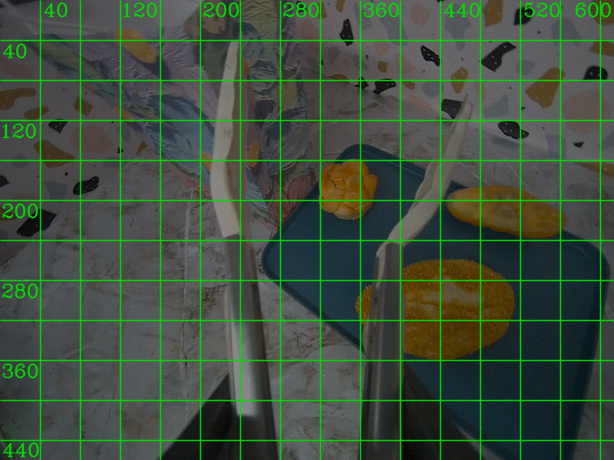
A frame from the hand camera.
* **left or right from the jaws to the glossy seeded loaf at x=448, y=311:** Right
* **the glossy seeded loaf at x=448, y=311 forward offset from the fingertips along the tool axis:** 0.129 m
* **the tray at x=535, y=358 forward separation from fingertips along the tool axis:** 0.127 m
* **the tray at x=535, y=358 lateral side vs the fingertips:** Right
